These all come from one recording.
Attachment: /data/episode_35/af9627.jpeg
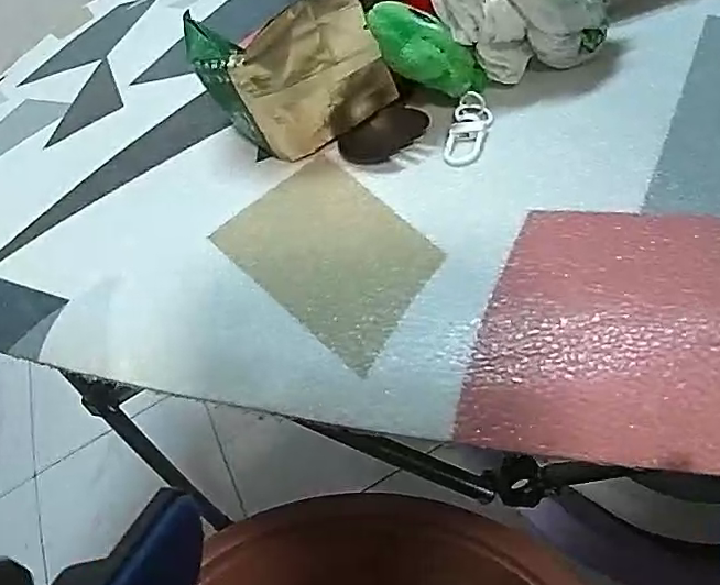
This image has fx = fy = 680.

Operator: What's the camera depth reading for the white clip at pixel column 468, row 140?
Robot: The depth is 217 millimetres.
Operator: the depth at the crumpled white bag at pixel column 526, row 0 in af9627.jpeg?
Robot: I'd say 205 millimetres.
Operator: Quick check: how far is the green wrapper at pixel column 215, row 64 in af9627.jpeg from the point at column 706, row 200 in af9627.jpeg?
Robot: It's about 169 millimetres.
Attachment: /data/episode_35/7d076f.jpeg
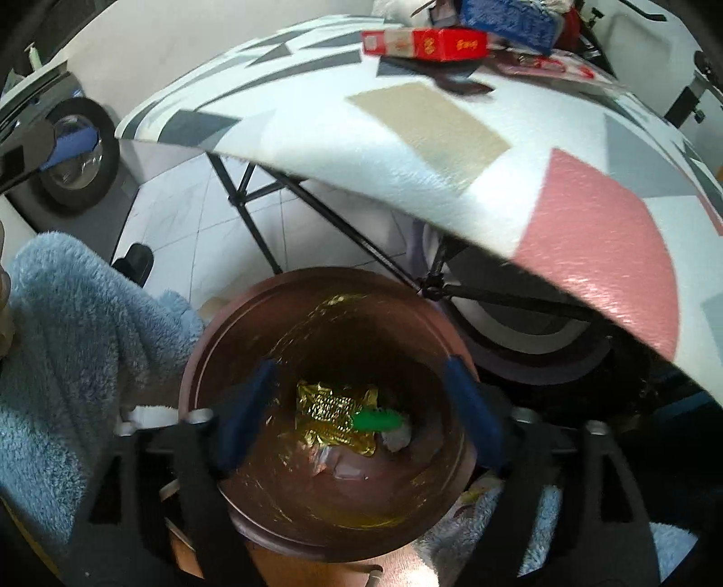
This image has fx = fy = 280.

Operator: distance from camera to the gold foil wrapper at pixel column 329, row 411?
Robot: 391 millimetres, roughly.
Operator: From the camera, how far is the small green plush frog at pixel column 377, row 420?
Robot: It's roughly 372 millimetres from the lens.
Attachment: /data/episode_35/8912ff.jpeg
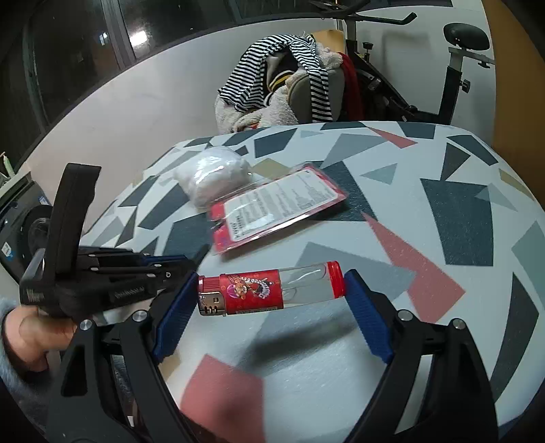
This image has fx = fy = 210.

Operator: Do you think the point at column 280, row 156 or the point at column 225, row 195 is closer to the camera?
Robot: The point at column 225, row 195 is nearer the lens.
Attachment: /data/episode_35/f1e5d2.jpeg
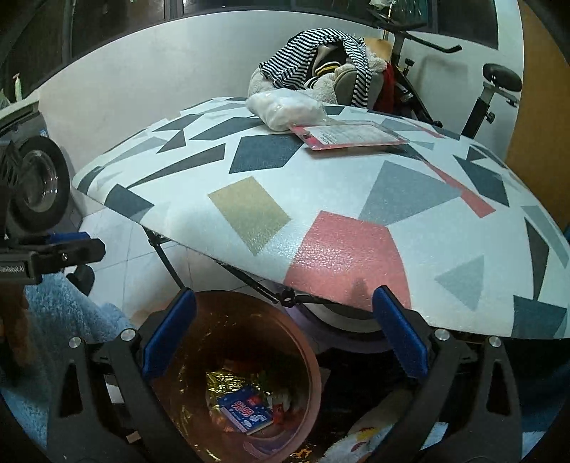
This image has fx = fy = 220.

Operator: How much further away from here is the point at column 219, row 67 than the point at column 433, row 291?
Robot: Roughly 796 millimetres.
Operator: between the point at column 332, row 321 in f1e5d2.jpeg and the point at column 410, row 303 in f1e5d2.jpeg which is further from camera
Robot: the point at column 332, row 321 in f1e5d2.jpeg
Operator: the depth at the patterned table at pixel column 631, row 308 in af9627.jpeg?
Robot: The depth is 147 millimetres.
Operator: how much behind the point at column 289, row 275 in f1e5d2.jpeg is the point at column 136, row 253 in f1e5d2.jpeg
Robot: 666 millimetres more distance.
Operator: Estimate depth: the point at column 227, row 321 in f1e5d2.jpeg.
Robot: It's roughly 328 millimetres from the lens.
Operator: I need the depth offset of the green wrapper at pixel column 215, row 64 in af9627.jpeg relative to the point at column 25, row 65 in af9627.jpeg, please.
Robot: I'd say -318 millimetres.
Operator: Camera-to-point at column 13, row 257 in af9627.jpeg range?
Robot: 273 millimetres or so.
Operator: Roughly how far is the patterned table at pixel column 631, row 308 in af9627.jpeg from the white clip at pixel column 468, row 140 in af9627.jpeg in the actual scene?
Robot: approx 92 millimetres
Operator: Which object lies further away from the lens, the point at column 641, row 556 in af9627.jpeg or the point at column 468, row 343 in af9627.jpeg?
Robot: The point at column 641, row 556 in af9627.jpeg is deeper.
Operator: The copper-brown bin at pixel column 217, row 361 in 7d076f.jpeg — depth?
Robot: 246 millimetres or so.
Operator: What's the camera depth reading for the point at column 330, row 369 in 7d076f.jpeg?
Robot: Approximately 408 millimetres.
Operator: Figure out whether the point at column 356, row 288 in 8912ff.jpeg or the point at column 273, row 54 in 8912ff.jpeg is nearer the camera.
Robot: Looks like the point at column 356, row 288 in 8912ff.jpeg.
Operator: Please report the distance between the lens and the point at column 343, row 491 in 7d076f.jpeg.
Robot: The point at column 343, row 491 in 7d076f.jpeg sits about 325 millimetres away.
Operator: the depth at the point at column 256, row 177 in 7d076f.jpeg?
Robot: It's 887 millimetres away.
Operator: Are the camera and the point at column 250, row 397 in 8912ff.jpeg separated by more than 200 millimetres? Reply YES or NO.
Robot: NO
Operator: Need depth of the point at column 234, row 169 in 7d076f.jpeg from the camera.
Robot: Close to 926 millimetres.
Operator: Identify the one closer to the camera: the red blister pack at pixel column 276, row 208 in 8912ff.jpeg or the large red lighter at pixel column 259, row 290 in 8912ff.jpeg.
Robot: Closer: the large red lighter
